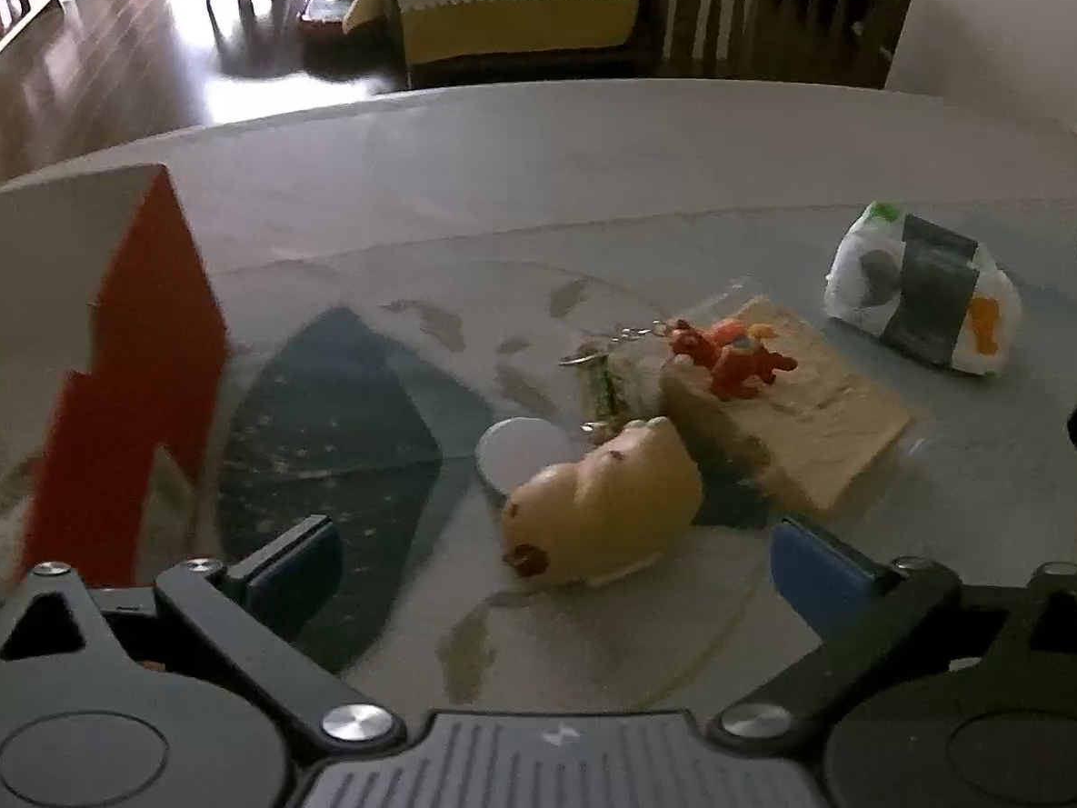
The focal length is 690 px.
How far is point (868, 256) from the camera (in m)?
0.342
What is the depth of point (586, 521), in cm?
22.8
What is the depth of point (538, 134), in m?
0.463
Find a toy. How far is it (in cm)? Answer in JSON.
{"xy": [734, 350], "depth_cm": 28.8}
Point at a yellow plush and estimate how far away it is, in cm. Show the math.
Pixel: (598, 518)
Opposite edges: (510, 564), (694, 464)
Size in the image = sqrt((694 - 510)^2 + (564 - 464)^2) = 209 px
Actual size: about 7.4 cm
Depth = focal length * actual size / size in the image = 690 * 7.4 / 209 = 24.4 cm
